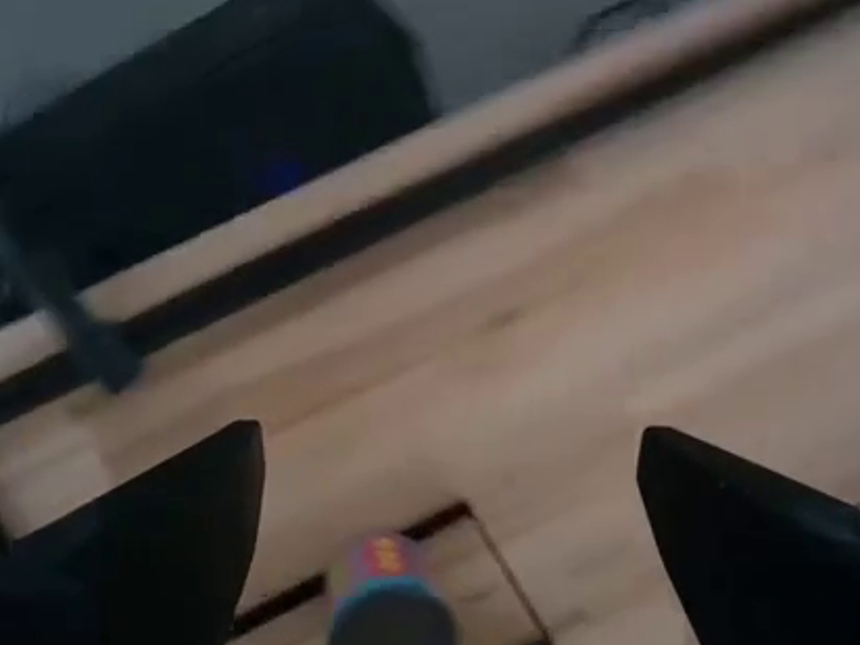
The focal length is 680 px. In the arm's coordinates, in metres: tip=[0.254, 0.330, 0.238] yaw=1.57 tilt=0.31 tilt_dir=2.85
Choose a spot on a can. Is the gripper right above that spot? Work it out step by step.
Can: at (391, 620)
Where the gripper would land: (383, 358)
Gap right in the image ≈ 0.000 m
Gap up in the image ≈ -0.116 m
Image right, in the arm's axes = (cos(yaw), sin(yaw)) = (cos(1.57), sin(1.57)) = (0.001, 1.000)
Image up, in the arm's axes = (-sin(yaw), cos(yaw)) = (-1.000, 0.001)
Move = gap right × image right + gap up × image up = 0.000 × (0.001, 1.000) + (-0.116) × (-1.000, 0.001) = (0.116, 0.000) m
Target = tip + move = (0.254, 0.330) + (0.116, 0.000) = (0.370, 0.330) m
Distance to move = √(0.116² + 0.000²) = 0.116 m
Lined up (within 0.02 m)? 0.116 ≥ 0.02, so no
